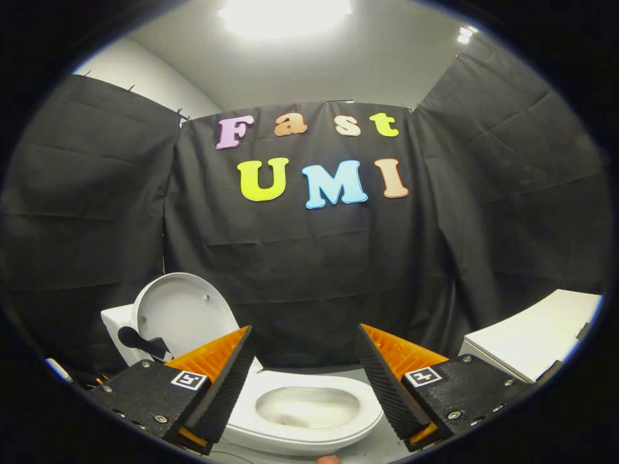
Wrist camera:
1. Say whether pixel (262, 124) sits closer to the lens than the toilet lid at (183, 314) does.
No.
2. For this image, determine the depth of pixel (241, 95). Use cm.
Somewhere near 251.2 centimeters.
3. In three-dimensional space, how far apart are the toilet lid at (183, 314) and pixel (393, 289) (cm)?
It's about 104.4 centimeters.
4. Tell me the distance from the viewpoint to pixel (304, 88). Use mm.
Its depth is about 2367 millimeters.
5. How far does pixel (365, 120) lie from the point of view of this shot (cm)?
Estimated at 140.9 centimeters.
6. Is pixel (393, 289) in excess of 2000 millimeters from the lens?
No.
